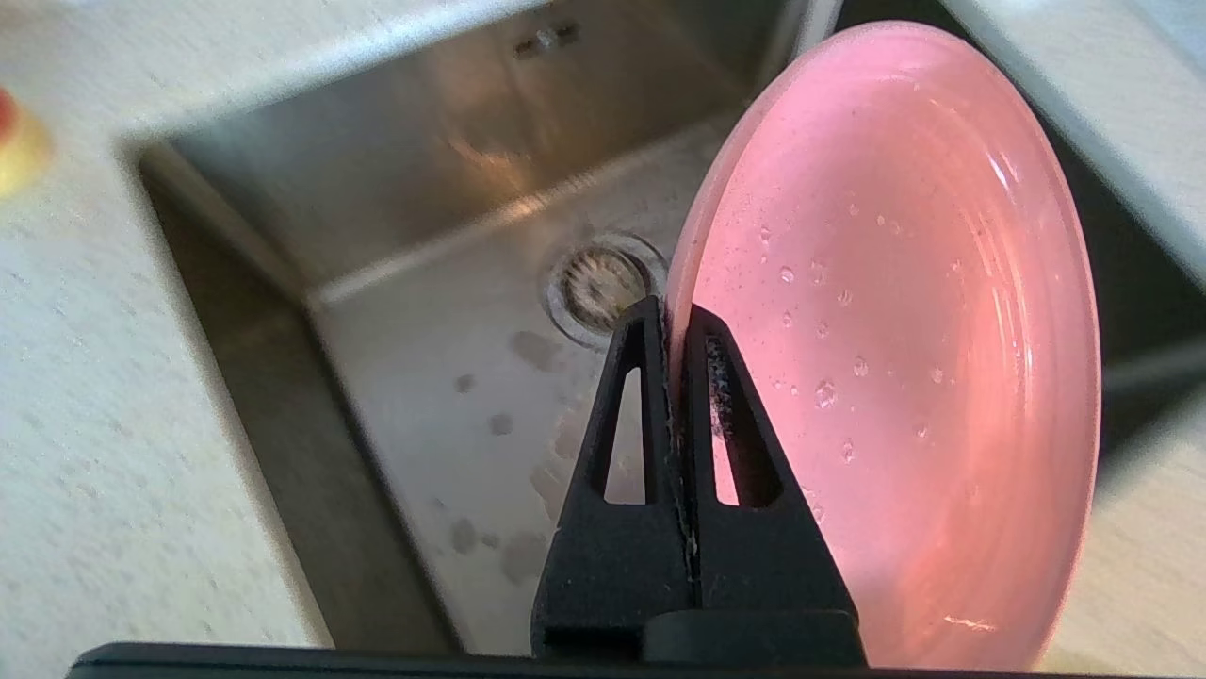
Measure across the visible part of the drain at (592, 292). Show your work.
Actual span ≈ 11.8 cm
Endpoints: (558, 326), (645, 241)
Span in the image = √((645 - 558)² + (326 - 241)²) = 122 px
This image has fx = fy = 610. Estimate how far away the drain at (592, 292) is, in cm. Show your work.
Depth = focal length · actual span / span in the image = 610 · 11.8 / 122 = 59.0 cm
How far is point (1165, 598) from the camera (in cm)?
29.8
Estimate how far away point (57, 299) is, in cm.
27.6
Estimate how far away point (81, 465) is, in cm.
25.3
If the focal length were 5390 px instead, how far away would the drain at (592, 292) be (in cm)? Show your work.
Depth = focal length · actual span / span in the image = 5390 · 11.8 / 122 = 521.3 cm
